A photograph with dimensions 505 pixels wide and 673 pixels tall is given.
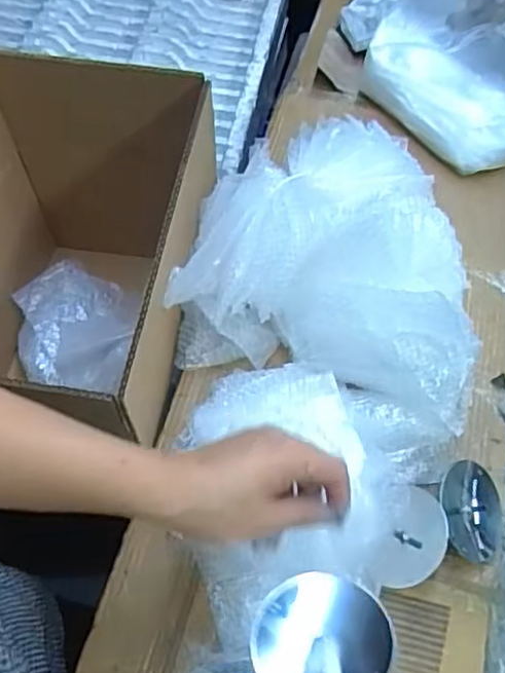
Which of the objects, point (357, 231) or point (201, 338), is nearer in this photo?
point (357, 231)

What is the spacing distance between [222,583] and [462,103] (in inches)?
23.21

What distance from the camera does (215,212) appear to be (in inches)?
25.65

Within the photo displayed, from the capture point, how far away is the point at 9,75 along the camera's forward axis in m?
0.746

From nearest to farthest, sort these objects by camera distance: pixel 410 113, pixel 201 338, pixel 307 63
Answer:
pixel 201 338 < pixel 410 113 < pixel 307 63

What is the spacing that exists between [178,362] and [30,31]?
0.695m

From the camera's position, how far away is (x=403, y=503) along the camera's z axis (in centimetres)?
56.8

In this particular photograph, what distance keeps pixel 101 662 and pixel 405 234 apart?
43.8 centimetres

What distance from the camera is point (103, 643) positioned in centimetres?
54.9

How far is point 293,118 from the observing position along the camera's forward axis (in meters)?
0.874

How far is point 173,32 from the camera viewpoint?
1066mm

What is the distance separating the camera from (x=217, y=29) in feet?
3.562

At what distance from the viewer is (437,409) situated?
580mm

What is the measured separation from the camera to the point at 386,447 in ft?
1.960

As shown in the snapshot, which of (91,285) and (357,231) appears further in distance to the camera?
(91,285)

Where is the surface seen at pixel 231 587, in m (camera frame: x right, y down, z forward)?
(-0.016, 0.200, 0.534)

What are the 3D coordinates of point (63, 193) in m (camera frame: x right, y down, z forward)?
(-0.251, -0.190, 0.909)

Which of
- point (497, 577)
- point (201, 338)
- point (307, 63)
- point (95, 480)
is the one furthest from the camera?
point (307, 63)

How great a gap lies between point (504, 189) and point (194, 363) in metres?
0.428

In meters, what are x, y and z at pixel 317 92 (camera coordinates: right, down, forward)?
(0.085, -0.318, 0.873)

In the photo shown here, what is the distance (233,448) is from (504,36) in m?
0.559

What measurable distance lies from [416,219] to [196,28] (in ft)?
2.208

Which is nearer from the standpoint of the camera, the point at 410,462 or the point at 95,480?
the point at 95,480
